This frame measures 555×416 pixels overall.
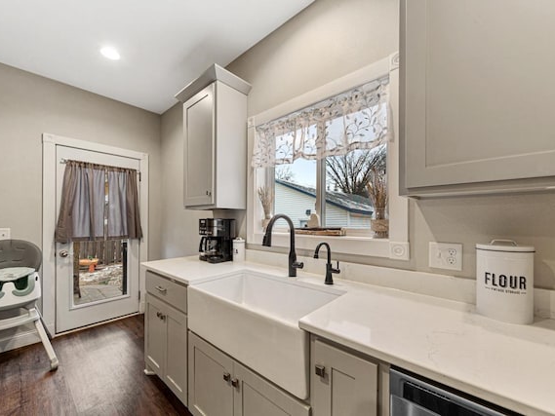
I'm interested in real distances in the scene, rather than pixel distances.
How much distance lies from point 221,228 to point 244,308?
1.06m

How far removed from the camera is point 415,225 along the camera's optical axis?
1260 millimetres

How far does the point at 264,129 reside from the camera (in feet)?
6.68

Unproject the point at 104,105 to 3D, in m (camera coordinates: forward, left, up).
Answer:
(2.89, 2.06, 1.21)

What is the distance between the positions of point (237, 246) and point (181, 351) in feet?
2.72

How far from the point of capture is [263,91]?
6.72 feet

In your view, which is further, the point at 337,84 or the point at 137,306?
the point at 137,306

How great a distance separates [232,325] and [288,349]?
13.5 inches

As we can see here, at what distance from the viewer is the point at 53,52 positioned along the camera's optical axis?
83.0 inches

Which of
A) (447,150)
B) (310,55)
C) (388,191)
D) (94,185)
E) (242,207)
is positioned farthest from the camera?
(94,185)

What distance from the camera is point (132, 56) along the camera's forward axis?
2209mm

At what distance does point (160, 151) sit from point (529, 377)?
3.76m

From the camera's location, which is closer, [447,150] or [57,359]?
[447,150]

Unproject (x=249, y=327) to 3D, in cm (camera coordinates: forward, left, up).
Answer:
(108, 13, -52)

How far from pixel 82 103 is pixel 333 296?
3.28 metres

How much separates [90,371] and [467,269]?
2.70m

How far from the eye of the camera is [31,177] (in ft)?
7.80

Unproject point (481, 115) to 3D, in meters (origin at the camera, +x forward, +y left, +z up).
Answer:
(0.83, -0.66, 0.30)

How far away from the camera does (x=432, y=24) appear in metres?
0.92

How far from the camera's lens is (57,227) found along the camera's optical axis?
2.51 metres

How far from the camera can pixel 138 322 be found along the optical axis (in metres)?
2.88

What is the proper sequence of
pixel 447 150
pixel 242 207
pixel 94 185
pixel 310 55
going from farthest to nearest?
pixel 94 185 > pixel 242 207 > pixel 310 55 > pixel 447 150

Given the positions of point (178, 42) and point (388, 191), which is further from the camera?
point (178, 42)
